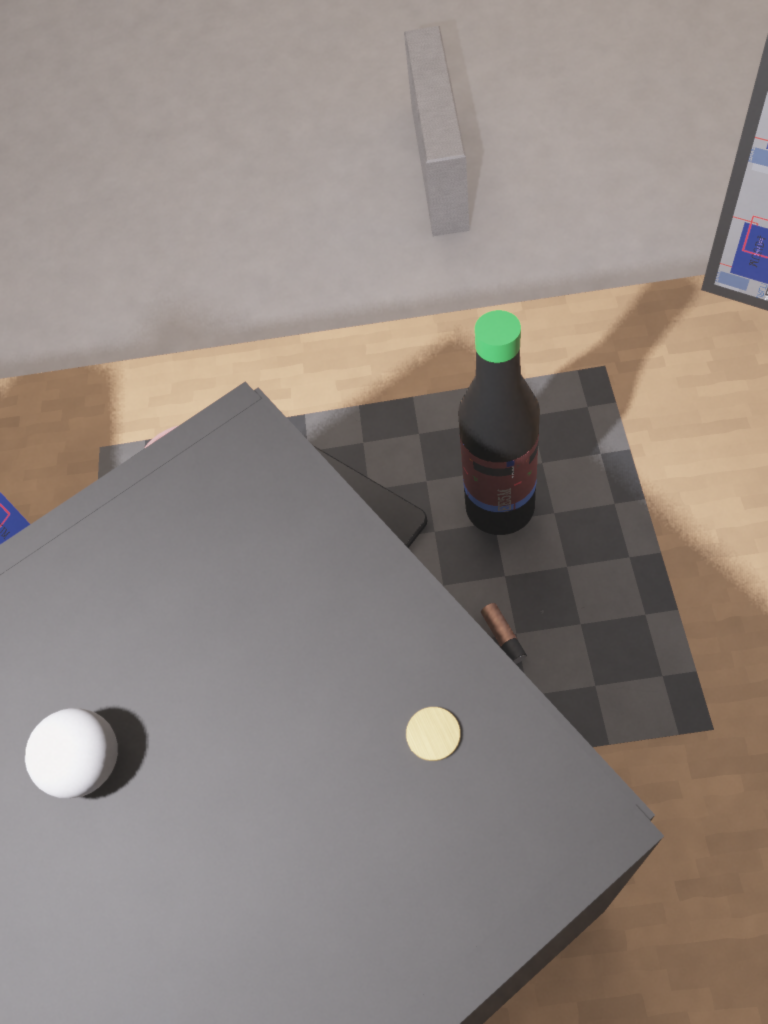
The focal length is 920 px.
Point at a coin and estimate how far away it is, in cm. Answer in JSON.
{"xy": [433, 734], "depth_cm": 42.2}
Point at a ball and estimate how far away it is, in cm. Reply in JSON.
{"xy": [71, 753], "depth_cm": 40.1}
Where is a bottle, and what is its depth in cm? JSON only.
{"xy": [499, 430], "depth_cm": 65.5}
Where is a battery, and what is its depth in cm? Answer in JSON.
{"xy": [503, 633], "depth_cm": 72.3}
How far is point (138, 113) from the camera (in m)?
2.539
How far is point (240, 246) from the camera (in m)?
2.235
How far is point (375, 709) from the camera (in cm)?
43.3
